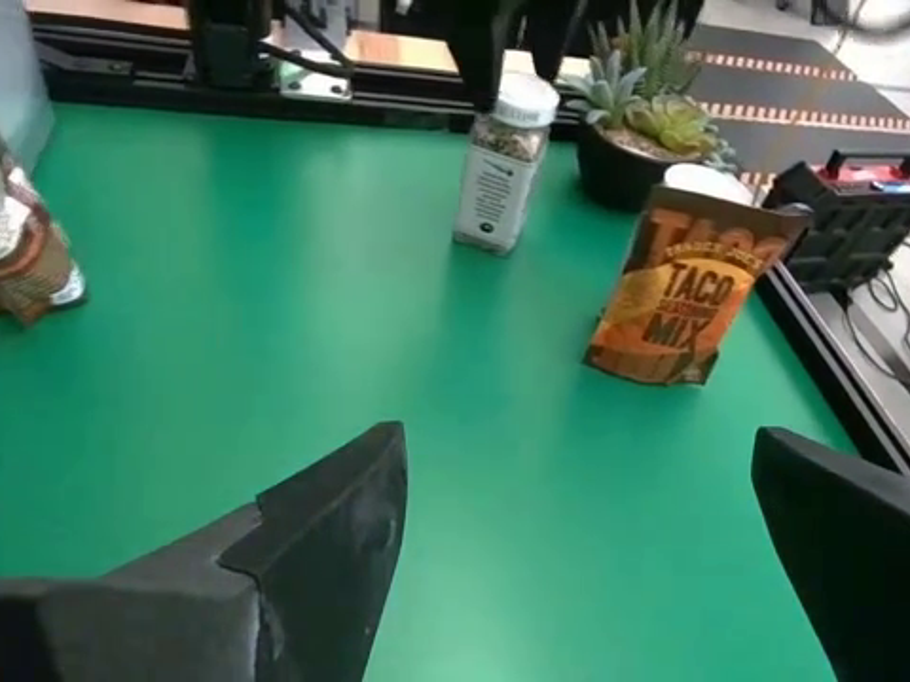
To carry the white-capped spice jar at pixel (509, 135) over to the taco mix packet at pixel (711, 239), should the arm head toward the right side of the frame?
yes
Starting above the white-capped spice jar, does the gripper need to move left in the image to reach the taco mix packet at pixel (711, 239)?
no
